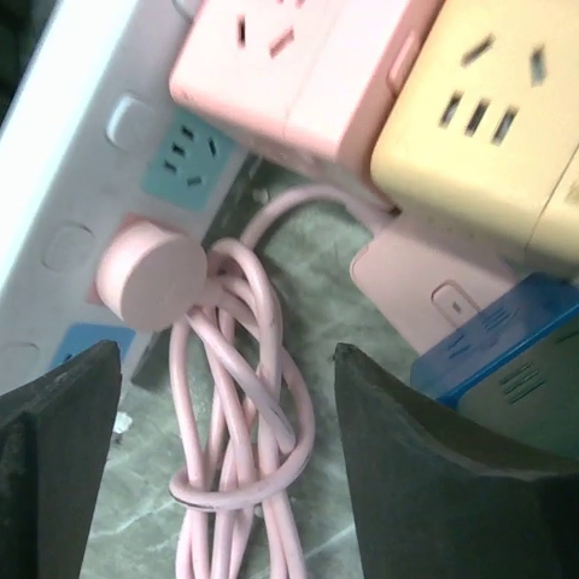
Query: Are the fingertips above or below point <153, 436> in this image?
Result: Above
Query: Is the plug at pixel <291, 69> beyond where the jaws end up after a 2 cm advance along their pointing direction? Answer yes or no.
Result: Yes
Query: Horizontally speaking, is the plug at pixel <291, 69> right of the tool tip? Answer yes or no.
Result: Yes
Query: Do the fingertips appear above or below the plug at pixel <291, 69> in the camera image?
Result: Below
